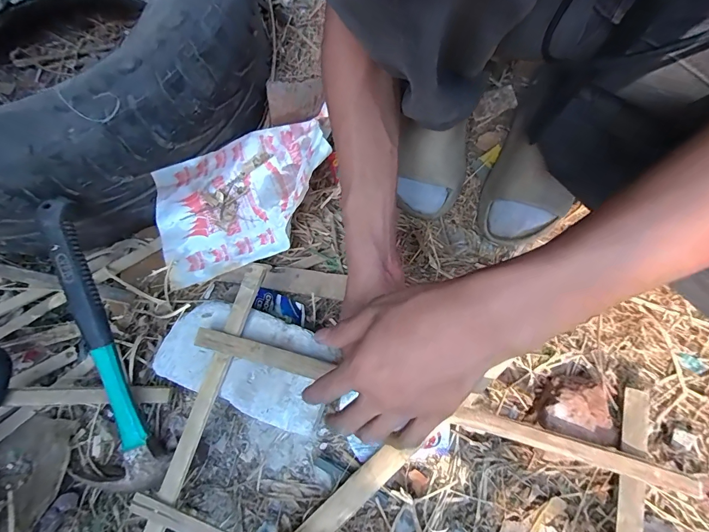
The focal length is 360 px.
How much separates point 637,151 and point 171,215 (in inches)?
22.50

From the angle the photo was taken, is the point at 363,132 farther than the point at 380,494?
No

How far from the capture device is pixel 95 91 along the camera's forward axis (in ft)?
1.23

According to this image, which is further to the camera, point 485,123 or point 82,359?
point 485,123

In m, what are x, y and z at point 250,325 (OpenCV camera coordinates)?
(-0.115, 0.065, 0.403)

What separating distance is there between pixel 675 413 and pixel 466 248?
0.29m

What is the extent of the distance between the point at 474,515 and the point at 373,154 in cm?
38.1

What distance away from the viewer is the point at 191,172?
1.578 feet

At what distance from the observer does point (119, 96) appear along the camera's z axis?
38.0 centimetres

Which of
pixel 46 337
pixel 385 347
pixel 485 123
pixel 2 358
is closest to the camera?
pixel 385 347

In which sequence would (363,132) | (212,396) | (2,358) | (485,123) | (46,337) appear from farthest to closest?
(485,123), (46,337), (2,358), (212,396), (363,132)

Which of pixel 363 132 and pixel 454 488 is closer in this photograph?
pixel 363 132

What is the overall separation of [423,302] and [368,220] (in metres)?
0.13

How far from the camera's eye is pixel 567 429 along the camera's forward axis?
0.37 meters

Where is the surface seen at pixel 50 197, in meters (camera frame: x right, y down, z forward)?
(-0.325, -0.074, 0.388)

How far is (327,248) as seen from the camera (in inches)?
19.96

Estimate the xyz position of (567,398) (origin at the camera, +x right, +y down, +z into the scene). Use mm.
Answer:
(221, 137, 377)

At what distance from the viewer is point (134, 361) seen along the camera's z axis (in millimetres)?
463

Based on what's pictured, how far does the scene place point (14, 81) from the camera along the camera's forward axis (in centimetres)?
65.7

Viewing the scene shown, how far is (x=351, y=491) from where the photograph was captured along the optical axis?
37.4 cm

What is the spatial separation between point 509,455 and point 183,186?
0.52 meters

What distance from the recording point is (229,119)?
1.623ft

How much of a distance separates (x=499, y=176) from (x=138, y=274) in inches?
20.22
